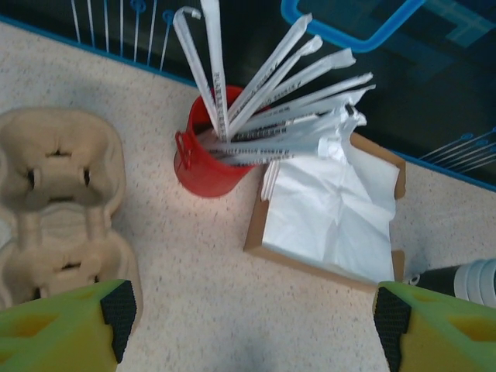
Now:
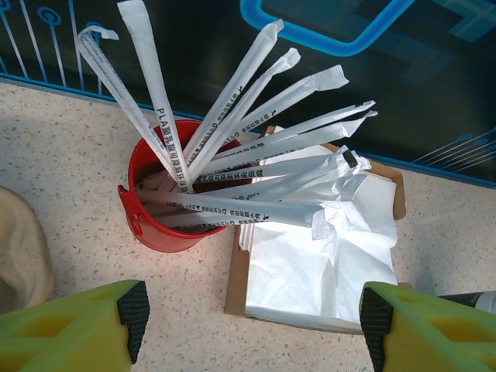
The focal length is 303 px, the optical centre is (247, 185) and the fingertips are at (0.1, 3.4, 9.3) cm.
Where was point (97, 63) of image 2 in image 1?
[182, 34]
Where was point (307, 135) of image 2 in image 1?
[322, 102]
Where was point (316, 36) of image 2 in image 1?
[338, 33]
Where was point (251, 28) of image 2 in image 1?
[287, 24]
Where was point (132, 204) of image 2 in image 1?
[187, 142]
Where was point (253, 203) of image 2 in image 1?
[278, 144]
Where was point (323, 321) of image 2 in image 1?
[324, 265]
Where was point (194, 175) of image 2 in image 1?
[233, 132]
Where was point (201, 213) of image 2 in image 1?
[237, 156]
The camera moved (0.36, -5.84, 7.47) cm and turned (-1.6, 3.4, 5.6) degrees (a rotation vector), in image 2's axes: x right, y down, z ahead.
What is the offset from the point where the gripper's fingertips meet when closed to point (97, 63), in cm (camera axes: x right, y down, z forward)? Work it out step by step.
In image 1: (182, 34)
Lens distortion: small
Without the rotation = (182, 34) rotated by (1.6, -3.4, -5.6) degrees = (146, 29)
Shift in x = 146 - 97 = 49 px
Pixels from centre = 146 - 247 = -101 px
Depth = (focal length * move right - pixels from centre * move ahead) / shift = (303 * 0.36 - (-101) * 7.47) / 49 = (109.08 - (-754.47)) / 49 = 863.55 / 49 = 17.6 cm
Right of the camera: about -8.9 cm
Down from the camera: about -7.2 cm
Offset = (right, down, depth) - fingertips = (-8.9, -7.2, 17.6) - (0.1, 3.4, 9.3) = (-9.0, -10.6, 8.3) cm
Is that point where the fingertips would close? no
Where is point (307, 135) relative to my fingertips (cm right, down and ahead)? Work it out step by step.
In image 1: (322, 102)
Lens distortion: small
Without the rotation = (322, 102) rotated by (1.6, -3.4, -5.6) degrees = (295, 88)
Shift in y = 88 - 135 = -47 px
Pixels from centre = 88 - 185 = -97 px
Depth = (focal length * move down - pixels from centre * move ahead) / shift = (303 * (-5.84) - (-97) * 7.47) / (-47) = (-1769.52 - (-724.59)) / (-47) = -1044.93 / (-47) = 22.2 cm
Right of the camera = (x - centre x) * depth / focal length = (307 - 247) * 22.2 / 303 = 4.4 cm
Down from the camera = (y - centre y) * depth / focal length = (135 - 185) * 22.2 / 303 = -3.7 cm
Offset = (right, down, depth) - fingertips = (4.4, -3.7, 22.2) - (0.1, 3.4, 9.3) = (4.3, -7.1, 12.9) cm
Is that point where the fingertips would close? no
